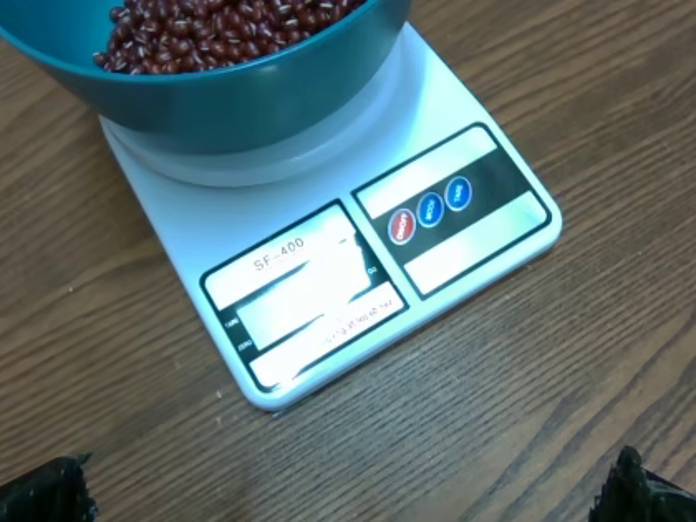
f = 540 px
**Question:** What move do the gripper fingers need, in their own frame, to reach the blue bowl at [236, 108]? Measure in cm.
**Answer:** The three-part move needed to put the fingertips on the blue bowl is 3.7 centimeters left, 5.2 centimeters up and 11.0 centimeters forward.

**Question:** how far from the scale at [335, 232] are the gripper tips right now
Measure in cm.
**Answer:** The scale lies roughly 14.5 centimeters from the fingertips.

